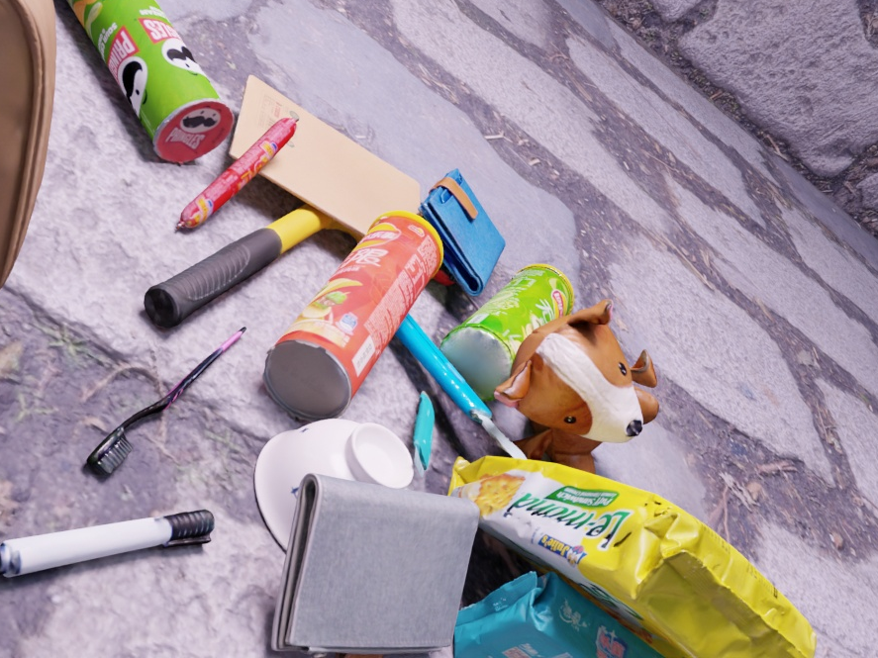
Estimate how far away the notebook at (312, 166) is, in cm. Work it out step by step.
Edges: (242, 98), (418, 212)
Physical size across the view ≈ 19.6 cm
Apparent size = √((418 − 242)² + (212 − 98)²) = 210 px
Focal length ≈ 910 px
Depth = focal length × physical size ÷ apparent size = 910 × 19.6 ÷ 210 = 84.9 cm
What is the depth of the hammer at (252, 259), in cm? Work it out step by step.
Edges: (147, 316), (325, 216)
Physical size across the view ≈ 16.8 cm
Apparent size = √((325 − 147)² + (316 − 216)²) = 204 px
Depth = focal length × physical size ÷ apparent size = 910 × 16.8 ÷ 204 = 74.9 cm
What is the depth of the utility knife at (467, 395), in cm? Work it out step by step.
Edges: (401, 322), (514, 457)
Physical size across the view ≈ 14.6 cm
Apparent size = √((514 − 401)² + (457 − 322)²) = 176 px
Depth = focal length × physical size ÷ apparent size = 910 × 14.6 ÷ 176 = 75.5 cm
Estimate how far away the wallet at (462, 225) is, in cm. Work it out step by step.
Edges: (430, 190), (488, 280)
Physical size across the view ≈ 10.8 cm
Apparent size = √((488 − 430)² + (280 − 190)²) = 107 px
Depth = focal length × physical size ÷ apparent size = 910 × 10.8 ÷ 107 = 91.9 cm
